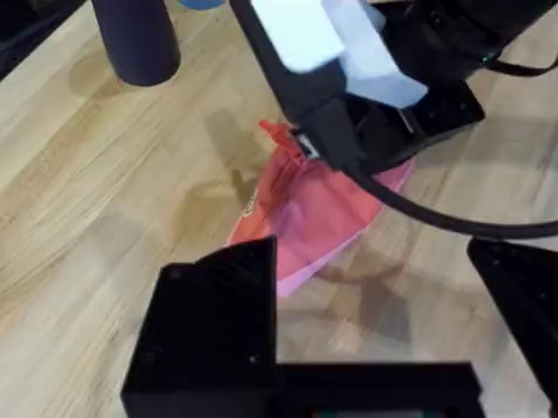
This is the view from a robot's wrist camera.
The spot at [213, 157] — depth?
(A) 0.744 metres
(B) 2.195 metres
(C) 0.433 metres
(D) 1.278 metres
(C) 0.433 metres
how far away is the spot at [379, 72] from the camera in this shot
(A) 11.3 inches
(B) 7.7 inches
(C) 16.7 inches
(B) 7.7 inches
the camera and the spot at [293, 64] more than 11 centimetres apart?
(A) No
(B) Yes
(B) Yes
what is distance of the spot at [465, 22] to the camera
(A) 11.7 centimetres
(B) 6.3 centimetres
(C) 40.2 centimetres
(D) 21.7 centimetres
(D) 21.7 centimetres
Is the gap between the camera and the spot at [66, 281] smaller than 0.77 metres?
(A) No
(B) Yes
(B) Yes
